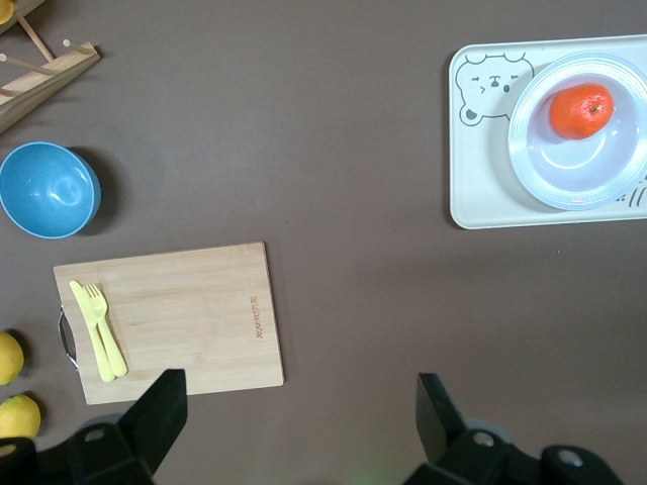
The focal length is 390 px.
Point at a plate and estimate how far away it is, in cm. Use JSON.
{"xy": [581, 170], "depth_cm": 59.2}
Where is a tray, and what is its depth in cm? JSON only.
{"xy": [476, 197], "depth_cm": 59.7}
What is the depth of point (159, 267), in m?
0.60
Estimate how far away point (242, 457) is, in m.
0.68
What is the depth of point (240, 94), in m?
0.57
